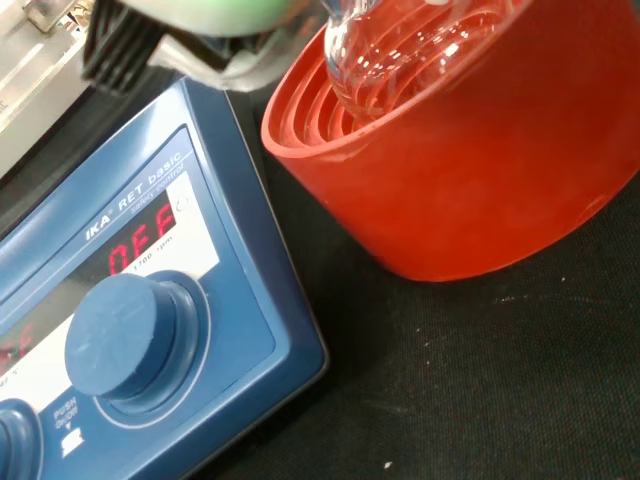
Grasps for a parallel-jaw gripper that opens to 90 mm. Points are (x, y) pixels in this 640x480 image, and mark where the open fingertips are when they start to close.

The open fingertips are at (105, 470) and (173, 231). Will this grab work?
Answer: Yes

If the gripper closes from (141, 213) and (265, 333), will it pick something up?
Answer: No

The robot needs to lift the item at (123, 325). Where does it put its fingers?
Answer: [[90, 446], [180, 247]]

